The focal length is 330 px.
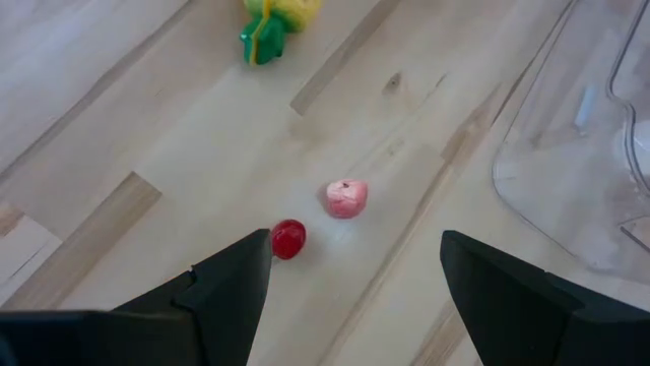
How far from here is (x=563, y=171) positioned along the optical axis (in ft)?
0.907

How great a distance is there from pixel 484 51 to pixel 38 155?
1.055 feet

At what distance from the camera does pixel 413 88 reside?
25.0cm

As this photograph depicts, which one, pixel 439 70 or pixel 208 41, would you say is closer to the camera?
pixel 208 41

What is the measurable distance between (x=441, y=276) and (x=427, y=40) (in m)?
0.181

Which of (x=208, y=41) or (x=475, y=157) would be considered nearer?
(x=208, y=41)

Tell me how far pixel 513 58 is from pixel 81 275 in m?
0.350

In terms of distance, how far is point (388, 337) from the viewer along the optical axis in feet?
0.739

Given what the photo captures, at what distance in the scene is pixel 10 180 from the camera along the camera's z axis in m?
0.182

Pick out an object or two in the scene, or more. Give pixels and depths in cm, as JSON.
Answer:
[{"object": "pink fruit", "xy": [345, 198], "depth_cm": 20.8}, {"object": "cherry", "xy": [289, 239], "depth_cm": 19.9}]

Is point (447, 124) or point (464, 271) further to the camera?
point (447, 124)

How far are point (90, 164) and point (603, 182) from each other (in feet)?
1.293

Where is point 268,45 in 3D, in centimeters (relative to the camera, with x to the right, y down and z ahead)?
(-3.7, -8.8, 20.5)

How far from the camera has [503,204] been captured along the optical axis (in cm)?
25.8

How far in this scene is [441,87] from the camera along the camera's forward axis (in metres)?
0.256

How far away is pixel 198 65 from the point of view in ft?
0.698

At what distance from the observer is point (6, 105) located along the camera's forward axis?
185mm

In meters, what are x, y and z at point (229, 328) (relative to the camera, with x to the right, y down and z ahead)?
(-0.022, 0.031, 0.072)
